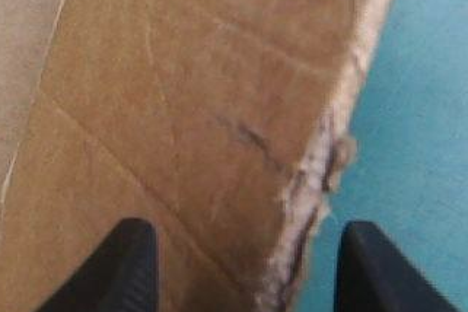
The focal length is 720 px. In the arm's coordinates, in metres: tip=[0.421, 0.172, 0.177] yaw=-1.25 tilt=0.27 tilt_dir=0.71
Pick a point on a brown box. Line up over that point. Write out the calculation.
Brown box: pixel (212, 37)
Spot straight below the gripper: (245, 272)
Offset right in the picture ~ -0.008 m
Offset up in the picture ~ 0.039 m
Picture right, in the arm's axes = (cos(yaw), sin(yaw)) = (cos(-1.25), sin(-1.25)) = (0.315, -0.949)
Picture up, in the arm's axes = (-sin(yaw), cos(yaw)) = (0.949, 0.315)
Move = offset right * picture right + offset up * picture up = -0.008 * (0.315, -0.949) + 0.039 * (0.949, 0.315) = (0.034, 0.020) m
New position = tip + move = (0.421, 0.172) + (0.034, 0.020) = (0.455, 0.192) m
Distance to move = sqrt(0.034**2 + 0.020**2) = 0.039 m
Lined up before the move (within 0.02 m)? 0.039 >= 0.02, so no
